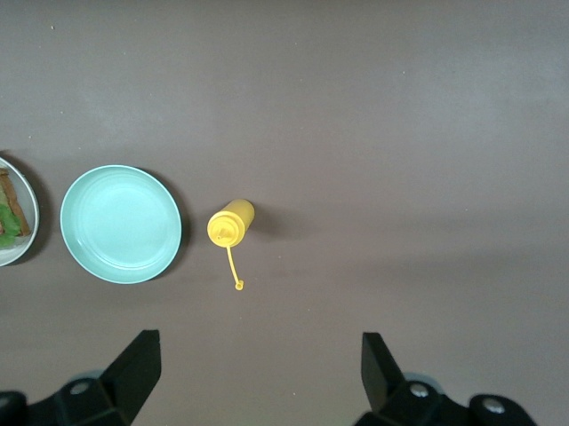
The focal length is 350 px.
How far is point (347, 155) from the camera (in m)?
0.55
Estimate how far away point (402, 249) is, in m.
0.58
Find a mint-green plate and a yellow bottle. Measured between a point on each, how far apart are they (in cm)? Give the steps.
Mint-green plate: pixel (121, 224), depth: about 57.6 cm
Yellow bottle: pixel (228, 225), depth: about 42.2 cm
Offset in the image plane: about 20.6 cm
Depth offset = 57.6 - 42.2 = 15.4 cm
Total distance = sqrt(offset in the image plane^2 + depth offset^2) = sqrt(20.6^2 + 15.4^2) = 25.7 cm
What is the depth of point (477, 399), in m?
0.10
